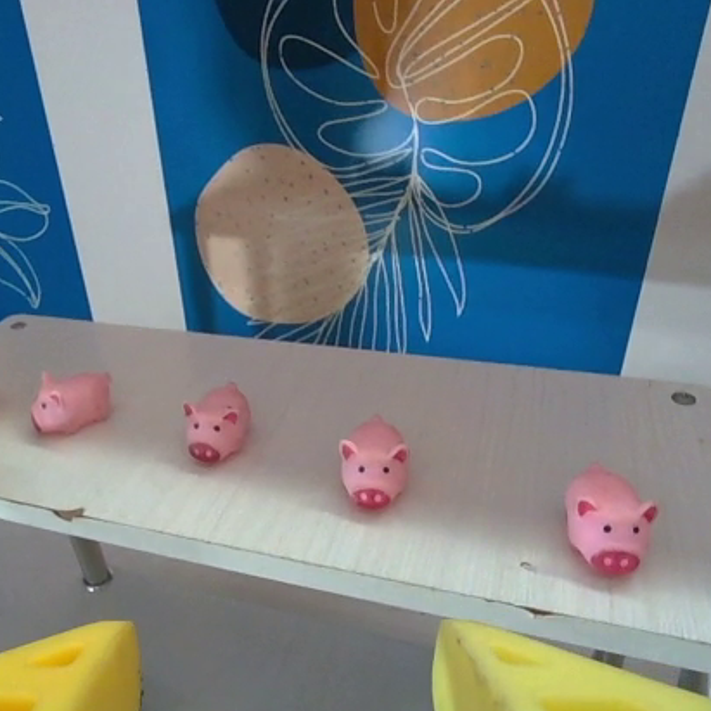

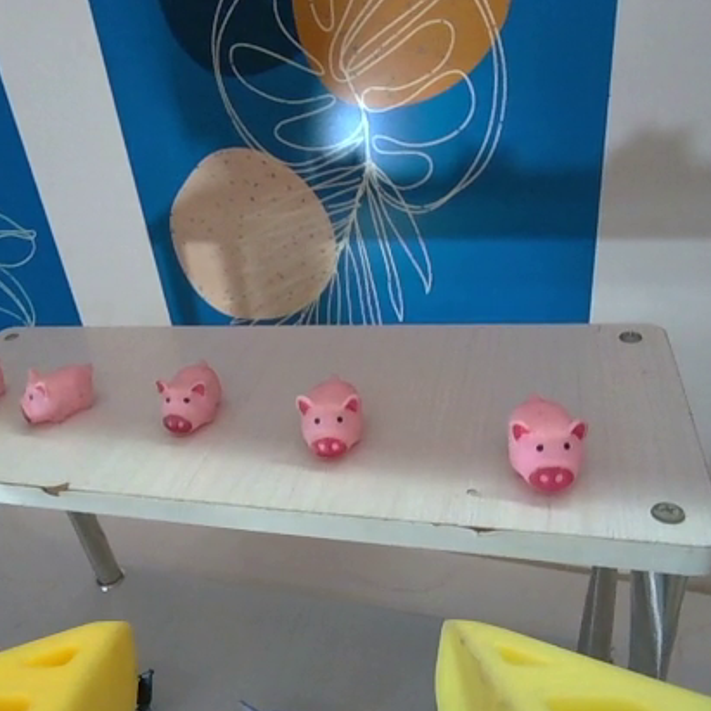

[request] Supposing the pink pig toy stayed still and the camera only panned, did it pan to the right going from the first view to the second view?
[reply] No
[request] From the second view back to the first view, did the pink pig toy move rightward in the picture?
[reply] No
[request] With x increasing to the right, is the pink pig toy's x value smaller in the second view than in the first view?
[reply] No
